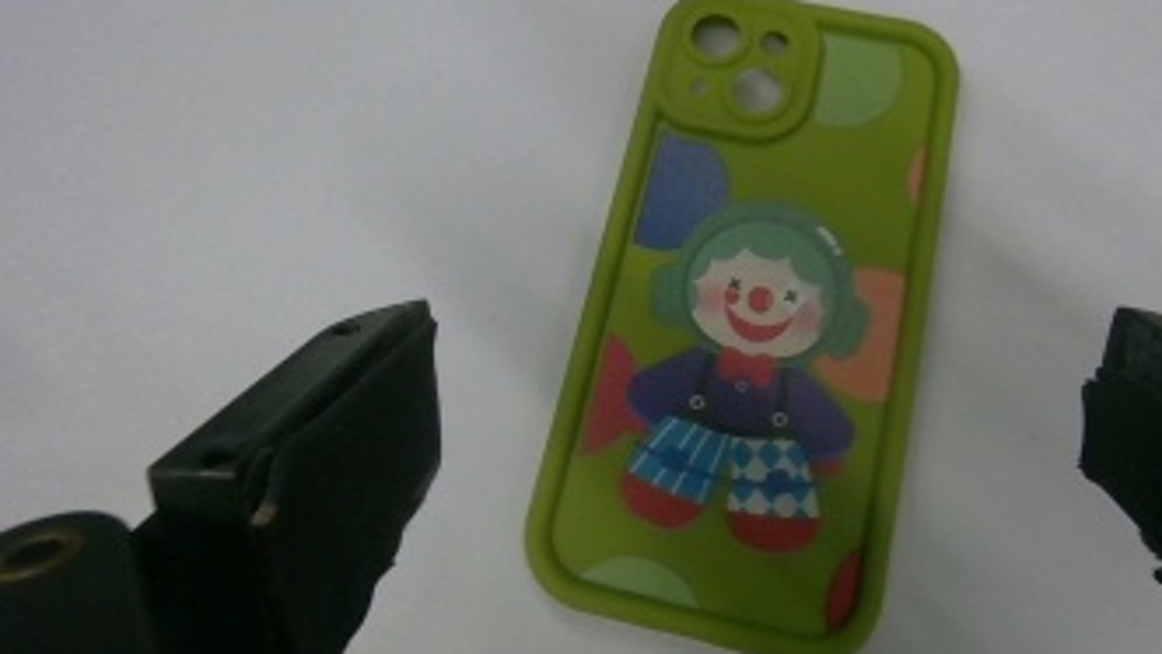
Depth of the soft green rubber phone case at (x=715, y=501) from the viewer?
0.160 m
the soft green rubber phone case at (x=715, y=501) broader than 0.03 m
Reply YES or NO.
YES
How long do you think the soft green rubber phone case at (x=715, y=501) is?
0.147 m
